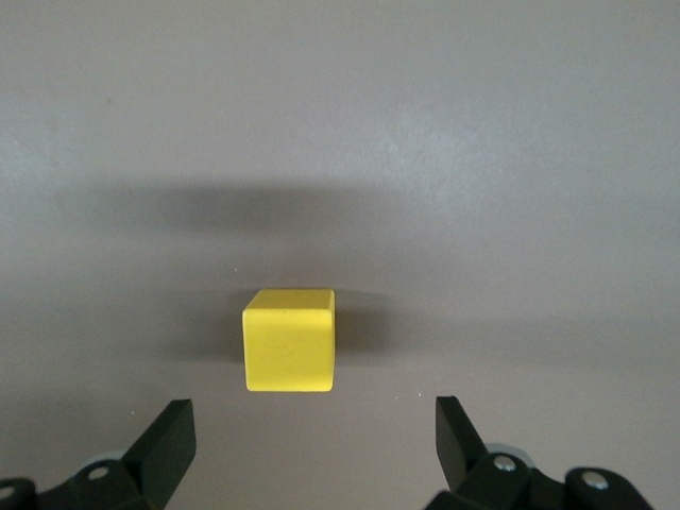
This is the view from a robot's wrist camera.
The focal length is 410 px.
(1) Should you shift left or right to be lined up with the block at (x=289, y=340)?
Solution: left
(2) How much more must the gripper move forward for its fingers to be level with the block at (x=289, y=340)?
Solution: About 75 millimeters.
